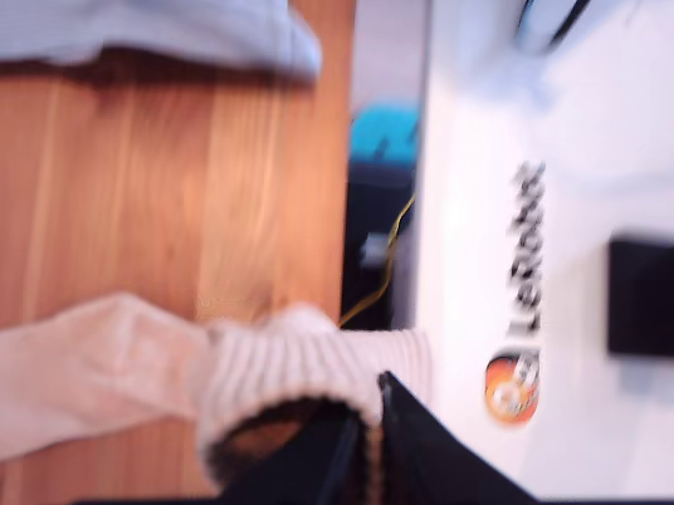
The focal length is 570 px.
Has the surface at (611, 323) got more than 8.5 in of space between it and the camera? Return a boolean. true
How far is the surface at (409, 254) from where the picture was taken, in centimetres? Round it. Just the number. 37
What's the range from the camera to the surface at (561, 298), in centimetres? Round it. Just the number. 37
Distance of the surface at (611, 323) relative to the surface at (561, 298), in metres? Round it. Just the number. 0.04
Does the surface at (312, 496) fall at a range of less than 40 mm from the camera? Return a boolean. false
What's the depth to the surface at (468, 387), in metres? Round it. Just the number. 0.35
